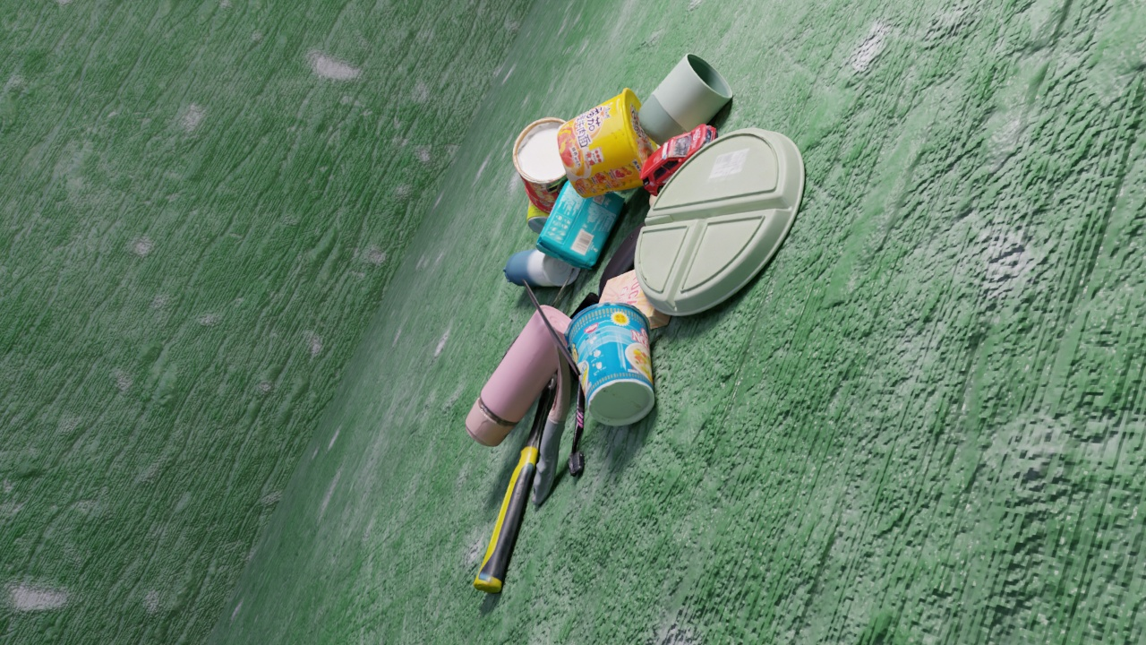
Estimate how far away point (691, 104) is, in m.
1.062
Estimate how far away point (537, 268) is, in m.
1.317
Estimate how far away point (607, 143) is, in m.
1.085
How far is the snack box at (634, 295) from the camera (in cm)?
99.9
